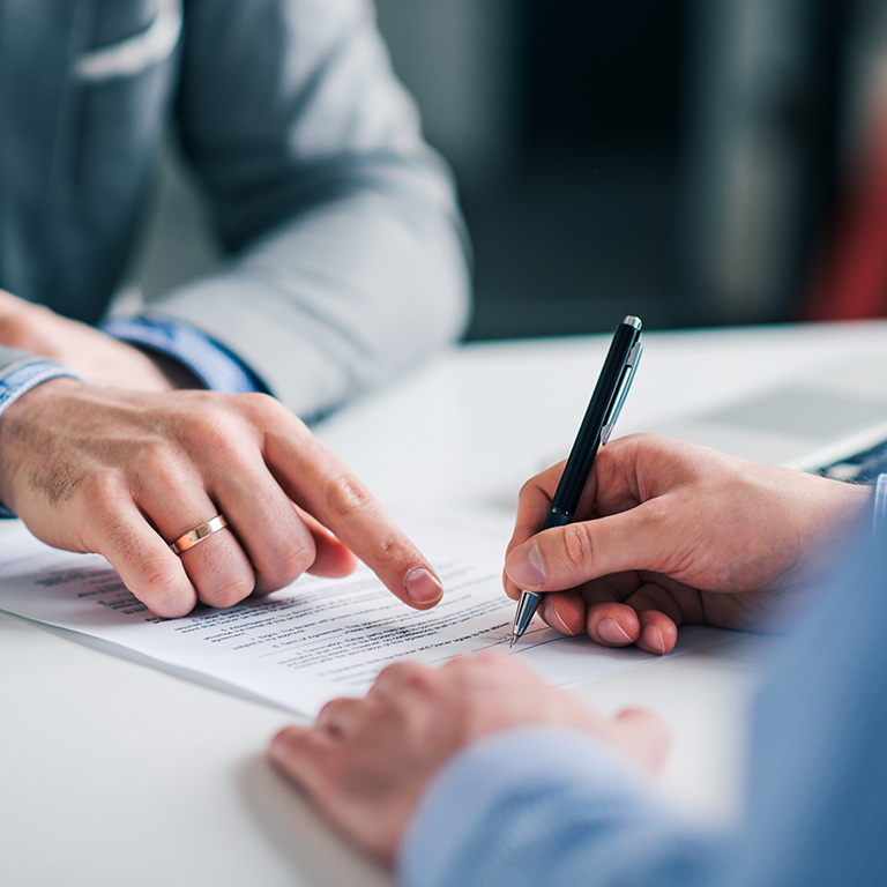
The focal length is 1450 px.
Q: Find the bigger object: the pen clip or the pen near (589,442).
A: The pen is bigger in reality.
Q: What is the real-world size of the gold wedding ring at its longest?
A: It's 2.3 centimeters long.
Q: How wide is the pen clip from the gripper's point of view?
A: Looks like 0.4 centimeters.
